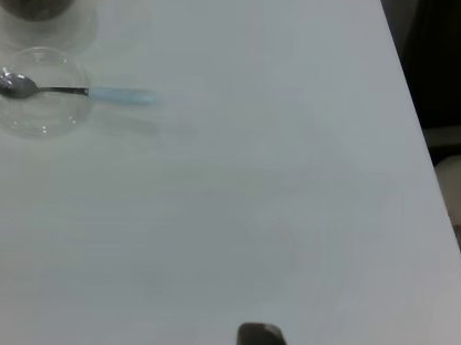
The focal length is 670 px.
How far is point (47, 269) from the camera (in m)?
0.492
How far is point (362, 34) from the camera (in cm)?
61.9
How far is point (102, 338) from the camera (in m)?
0.468
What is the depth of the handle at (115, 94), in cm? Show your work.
Physical span ~ 6.0 cm
Edges: (89, 91), (158, 99)
Apparent span = sqrt((158 - 89)**2 + (99 - 91)**2) = 69 px
Distance = focal length * physical span / apparent span = 670 * 6.0 / 69 = 58.3 cm
